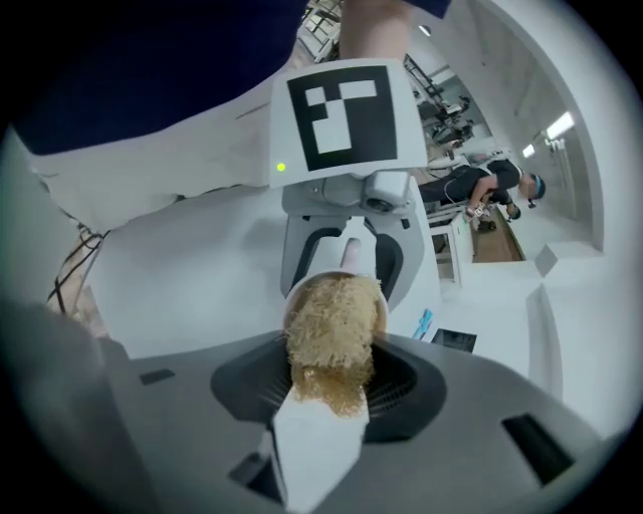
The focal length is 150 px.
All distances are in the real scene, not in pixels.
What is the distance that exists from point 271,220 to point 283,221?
0.022 m

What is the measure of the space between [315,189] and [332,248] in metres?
0.232

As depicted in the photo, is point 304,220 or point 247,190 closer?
point 304,220

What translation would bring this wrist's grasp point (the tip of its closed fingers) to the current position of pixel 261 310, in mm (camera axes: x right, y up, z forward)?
(-103, -44, 129)

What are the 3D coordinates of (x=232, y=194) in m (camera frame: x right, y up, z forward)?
(-0.157, 0.099, 0.219)

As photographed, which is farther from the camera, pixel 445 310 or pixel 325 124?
pixel 445 310

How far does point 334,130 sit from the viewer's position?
7.1cm

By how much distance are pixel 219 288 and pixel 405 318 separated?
0.551 meters

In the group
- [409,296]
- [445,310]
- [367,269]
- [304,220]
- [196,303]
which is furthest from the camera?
[445,310]

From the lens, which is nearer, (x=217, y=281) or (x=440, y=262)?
(x=217, y=281)

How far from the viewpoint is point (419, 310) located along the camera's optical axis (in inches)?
21.14

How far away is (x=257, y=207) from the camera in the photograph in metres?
0.242

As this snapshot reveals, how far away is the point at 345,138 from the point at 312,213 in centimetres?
6.0

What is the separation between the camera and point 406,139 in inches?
2.77

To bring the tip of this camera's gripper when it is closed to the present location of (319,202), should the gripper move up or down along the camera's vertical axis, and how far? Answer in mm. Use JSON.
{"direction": "up", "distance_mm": 93}

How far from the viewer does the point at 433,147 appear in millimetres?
2808

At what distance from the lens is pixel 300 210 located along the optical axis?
118 mm

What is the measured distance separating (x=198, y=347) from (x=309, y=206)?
27.3 cm

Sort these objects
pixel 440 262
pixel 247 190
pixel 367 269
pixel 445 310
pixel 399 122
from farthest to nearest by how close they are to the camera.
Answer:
pixel 440 262 → pixel 445 310 → pixel 367 269 → pixel 247 190 → pixel 399 122

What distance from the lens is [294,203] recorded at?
0.116 m

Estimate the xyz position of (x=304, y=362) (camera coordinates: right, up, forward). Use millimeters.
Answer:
(-13, -66, 79)

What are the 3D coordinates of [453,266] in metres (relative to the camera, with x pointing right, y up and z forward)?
(1.062, -0.108, 1.052)

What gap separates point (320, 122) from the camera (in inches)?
2.70

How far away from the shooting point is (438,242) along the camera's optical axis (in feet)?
7.098

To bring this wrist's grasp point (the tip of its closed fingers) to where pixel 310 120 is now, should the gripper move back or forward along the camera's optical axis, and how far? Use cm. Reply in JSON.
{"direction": "back", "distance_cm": 3.8}

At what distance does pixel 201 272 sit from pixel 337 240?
26.9cm

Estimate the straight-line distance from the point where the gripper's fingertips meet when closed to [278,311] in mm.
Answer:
171
